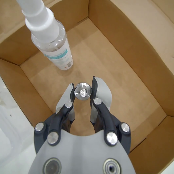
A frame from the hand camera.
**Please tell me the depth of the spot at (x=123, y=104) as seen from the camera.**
Roughly 176 mm from the viewpoint.

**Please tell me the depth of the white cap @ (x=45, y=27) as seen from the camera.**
Roughly 64 mm from the viewpoint.

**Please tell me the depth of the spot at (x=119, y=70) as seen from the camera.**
Roughly 179 mm from the viewpoint.

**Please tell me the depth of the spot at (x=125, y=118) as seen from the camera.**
Roughly 175 mm from the viewpoint.

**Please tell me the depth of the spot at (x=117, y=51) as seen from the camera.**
Roughly 181 mm from the viewpoint.

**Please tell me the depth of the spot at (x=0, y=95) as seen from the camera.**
Roughly 170 mm from the viewpoint.

